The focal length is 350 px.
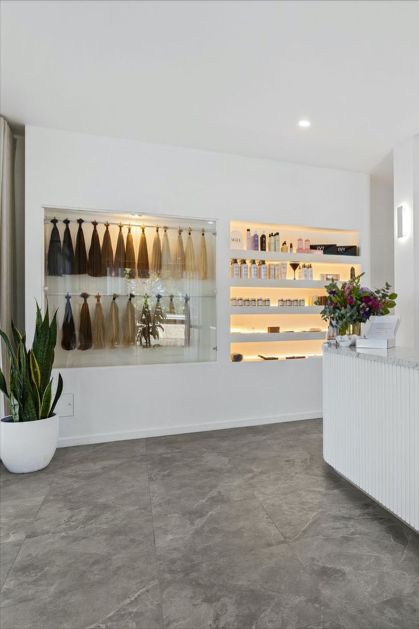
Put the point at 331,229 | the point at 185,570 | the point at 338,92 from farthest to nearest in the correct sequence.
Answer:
the point at 331,229 → the point at 338,92 → the point at 185,570

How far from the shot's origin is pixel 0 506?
7.64ft

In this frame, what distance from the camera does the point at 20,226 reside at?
3.64 metres

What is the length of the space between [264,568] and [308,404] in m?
2.70

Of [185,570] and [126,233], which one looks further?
[126,233]

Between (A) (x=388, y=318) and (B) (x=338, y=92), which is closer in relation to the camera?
(A) (x=388, y=318)

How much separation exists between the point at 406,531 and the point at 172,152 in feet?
12.3

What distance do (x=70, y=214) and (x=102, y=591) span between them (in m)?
3.07

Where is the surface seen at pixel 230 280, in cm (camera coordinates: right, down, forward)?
(24, -39, 399)

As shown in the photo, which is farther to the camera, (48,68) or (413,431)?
(48,68)

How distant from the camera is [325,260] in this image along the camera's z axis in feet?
14.4

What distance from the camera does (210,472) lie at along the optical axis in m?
2.81

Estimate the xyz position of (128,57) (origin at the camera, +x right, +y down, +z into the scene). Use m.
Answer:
(-0.55, -1.74, 2.40)

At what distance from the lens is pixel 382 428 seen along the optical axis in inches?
83.7

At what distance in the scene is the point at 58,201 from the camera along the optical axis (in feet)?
11.2

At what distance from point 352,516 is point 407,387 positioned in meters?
0.91

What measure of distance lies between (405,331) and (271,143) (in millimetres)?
2432

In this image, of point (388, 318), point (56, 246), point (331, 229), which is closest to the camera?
point (388, 318)

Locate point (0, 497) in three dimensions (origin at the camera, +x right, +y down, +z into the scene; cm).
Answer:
(-145, 127, 245)

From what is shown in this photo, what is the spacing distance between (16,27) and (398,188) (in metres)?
3.68

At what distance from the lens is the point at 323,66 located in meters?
2.49

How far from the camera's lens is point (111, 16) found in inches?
80.9

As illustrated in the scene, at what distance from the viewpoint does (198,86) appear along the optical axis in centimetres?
272
